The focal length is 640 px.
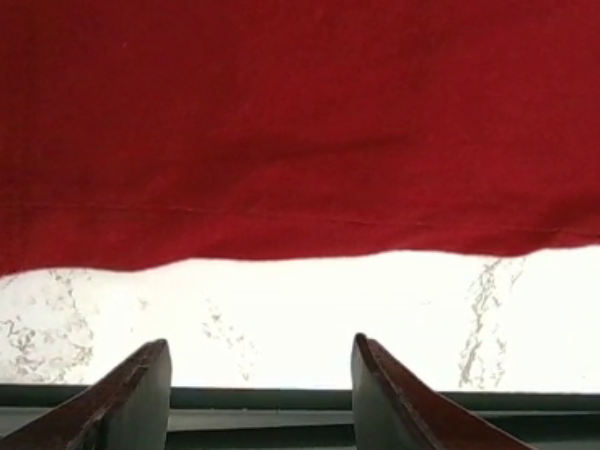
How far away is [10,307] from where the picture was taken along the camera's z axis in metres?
0.178

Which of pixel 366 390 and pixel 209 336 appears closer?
pixel 366 390

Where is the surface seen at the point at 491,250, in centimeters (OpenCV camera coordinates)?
(6.9, 0.9, 23.5)

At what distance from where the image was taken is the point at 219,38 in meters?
0.158

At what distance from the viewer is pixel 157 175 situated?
17.1 cm

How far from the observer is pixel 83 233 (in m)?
0.171

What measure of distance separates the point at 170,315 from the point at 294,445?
0.320 ft

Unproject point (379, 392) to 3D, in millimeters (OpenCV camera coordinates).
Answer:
(14, 30, 112)

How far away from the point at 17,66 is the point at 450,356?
0.199 meters

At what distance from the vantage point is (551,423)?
341mm

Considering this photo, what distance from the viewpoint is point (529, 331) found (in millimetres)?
277

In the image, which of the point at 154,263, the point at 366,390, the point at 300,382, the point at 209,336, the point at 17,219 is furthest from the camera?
the point at 300,382

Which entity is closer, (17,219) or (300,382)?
(17,219)

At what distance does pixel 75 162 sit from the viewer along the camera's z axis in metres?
0.160

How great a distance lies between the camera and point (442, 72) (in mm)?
187

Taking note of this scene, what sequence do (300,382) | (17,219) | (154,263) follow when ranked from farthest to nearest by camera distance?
(300,382), (154,263), (17,219)

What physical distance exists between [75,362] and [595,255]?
0.204 m

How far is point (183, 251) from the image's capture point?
187 mm

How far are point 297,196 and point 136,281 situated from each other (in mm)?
55

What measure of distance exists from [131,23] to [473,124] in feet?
0.350

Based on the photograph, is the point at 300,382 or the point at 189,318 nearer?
the point at 189,318

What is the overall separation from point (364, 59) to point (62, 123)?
0.080 metres

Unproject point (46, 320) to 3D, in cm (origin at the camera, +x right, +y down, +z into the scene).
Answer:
(-7.6, 2.8, 18.5)
